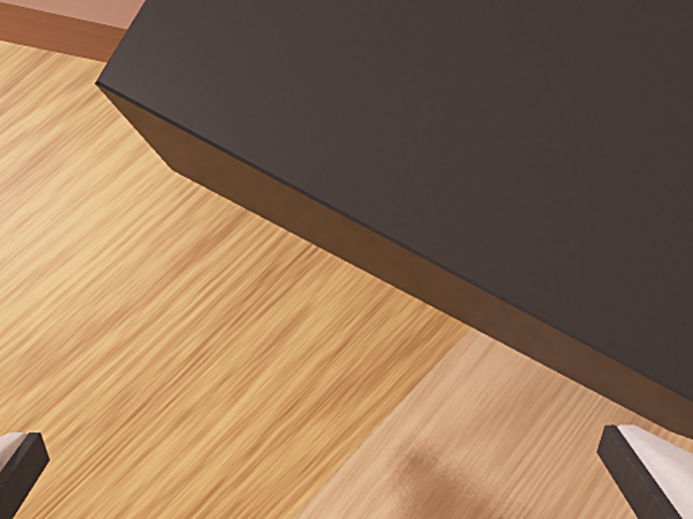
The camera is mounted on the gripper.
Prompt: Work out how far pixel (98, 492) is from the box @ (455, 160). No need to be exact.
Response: approximately 17 cm

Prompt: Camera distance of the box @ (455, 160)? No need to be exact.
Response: approximately 12 cm

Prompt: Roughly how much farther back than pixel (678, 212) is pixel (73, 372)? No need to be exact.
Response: approximately 6 cm

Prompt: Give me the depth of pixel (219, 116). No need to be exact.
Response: approximately 12 cm

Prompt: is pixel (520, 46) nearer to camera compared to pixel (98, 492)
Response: yes

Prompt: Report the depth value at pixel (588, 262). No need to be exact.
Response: approximately 13 cm

